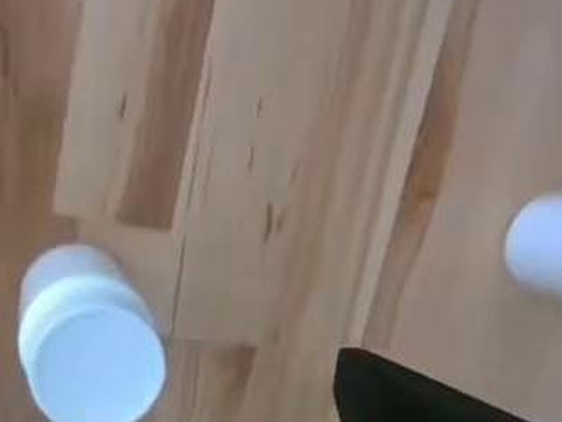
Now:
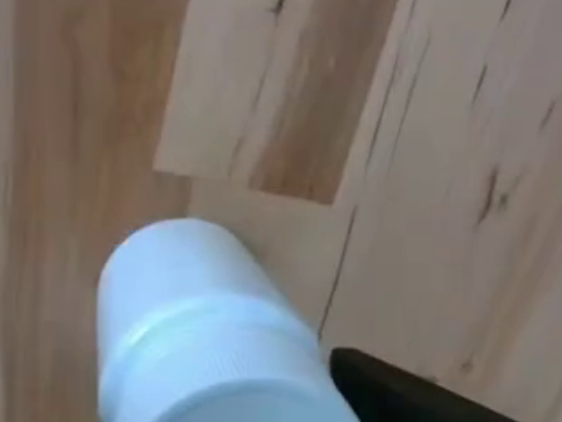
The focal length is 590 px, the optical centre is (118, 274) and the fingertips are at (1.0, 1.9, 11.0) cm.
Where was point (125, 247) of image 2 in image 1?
[37, 265]
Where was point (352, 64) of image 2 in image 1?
[171, 147]
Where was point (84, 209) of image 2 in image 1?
[7, 241]
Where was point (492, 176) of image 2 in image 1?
[269, 209]
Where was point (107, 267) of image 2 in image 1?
[25, 279]
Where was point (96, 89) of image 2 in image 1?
[11, 164]
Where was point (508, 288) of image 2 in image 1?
[292, 282]
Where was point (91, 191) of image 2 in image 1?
[12, 229]
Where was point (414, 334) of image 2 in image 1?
[236, 318]
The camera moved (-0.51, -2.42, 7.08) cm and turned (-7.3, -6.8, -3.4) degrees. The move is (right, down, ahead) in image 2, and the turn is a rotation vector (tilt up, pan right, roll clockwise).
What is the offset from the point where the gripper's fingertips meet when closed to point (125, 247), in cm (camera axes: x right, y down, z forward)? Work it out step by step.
Same point in image 1: (37, 265)
Lens distortion: small
With the camera's turn undone = (37, 265) rotated by (7.3, 6.8, 3.4) degrees = (110, 187)
Parallax in y = 187 - 247 = -60 px
Pixels from centre = 187 - 274 = -87 px
Depth = (focal length * move down - pixels from centre * move ahead) / parallax = (590 * (-2.42) - (-87) * 7.08) / (-60) = (-1427.8 - (-615.96)) / (-60) = -811.84 / (-60) = 13.5 cm
Right of the camera = (x - centre x) * depth / focal length = (125 - 118) * 13.5 / 590 = 0.2 cm
Down from the camera = (y - centre y) * depth / focal length = (247 - 274) * 13.5 / 590 = -0.6 cm
Offset = (right, down, depth) - fingertips = (0.2, -0.6, 13.5) - (1.0, 1.9, 11.0) = (-0.8, -2.5, 2.5) cm
Between the fingers? no
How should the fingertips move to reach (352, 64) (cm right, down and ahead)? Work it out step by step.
Same point in image 1: (171, 147)
Lens distortion: small
With the camera's turn undone = (171, 147) rotated by (7.3, 6.8, 3.4) degrees = (256, 68)
Parallax in x = 256 - 352 = -96 px
Pixels from centre = 256 - 118 = 138 px
Depth = (focal length * move right - pixels from centre * move ahead) / parallax = (590 * (-0.51) - 138 * 7.08) / (-96) = (-300.9 - 977.04) / (-96) = -1277.94 / (-96) = 13.3 cm
Right of the camera = (x - centre x) * depth / focal length = (352 - 118) * 13.3 / 590 = 5.3 cm
Down from the camera = (y - centre y) * depth / focal length = (64 - 274) * 13.3 / 590 = -4.7 cm
Offset = (right, down, depth) - fingertips = (5.3, -4.7, 13.3) - (1.0, 1.9, 11.0) = (4.3, -6.6, 2.3) cm
Between the fingers? no
